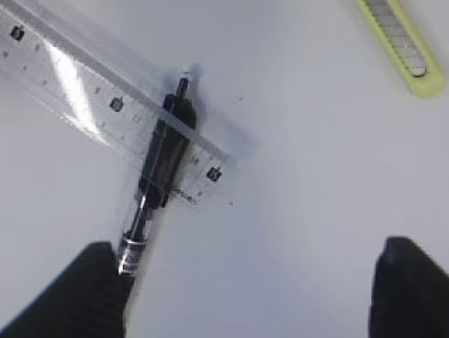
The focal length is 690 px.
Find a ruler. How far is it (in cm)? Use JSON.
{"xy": [21, 41], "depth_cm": 28.8}
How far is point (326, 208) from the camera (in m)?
0.299
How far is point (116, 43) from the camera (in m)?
0.294
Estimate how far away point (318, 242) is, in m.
0.302
